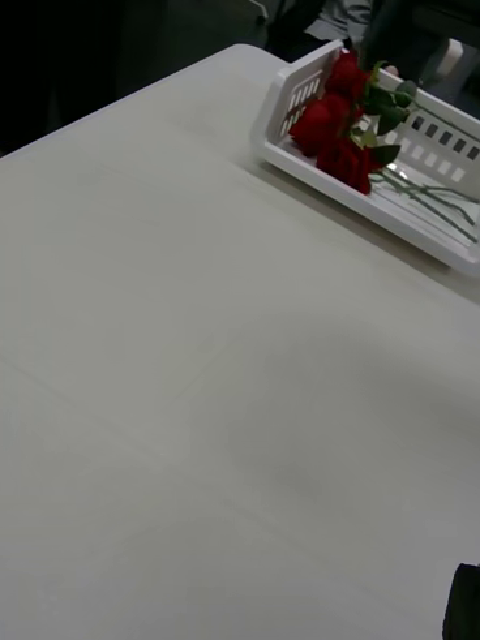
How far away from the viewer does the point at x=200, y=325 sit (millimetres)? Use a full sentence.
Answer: From the lens, the point at x=200, y=325 is about 490 mm away.
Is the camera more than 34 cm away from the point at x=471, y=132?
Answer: yes
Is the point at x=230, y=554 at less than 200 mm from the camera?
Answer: no
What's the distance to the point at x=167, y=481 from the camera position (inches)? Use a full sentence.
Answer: The depth of the point at x=167, y=481 is 14.8 in.
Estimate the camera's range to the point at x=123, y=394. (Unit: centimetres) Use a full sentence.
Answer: The point at x=123, y=394 is at a depth of 41.3 cm.
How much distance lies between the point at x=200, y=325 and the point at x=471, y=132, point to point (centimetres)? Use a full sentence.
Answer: The real-world distance between the point at x=200, y=325 and the point at x=471, y=132 is approximately 58.0 cm.
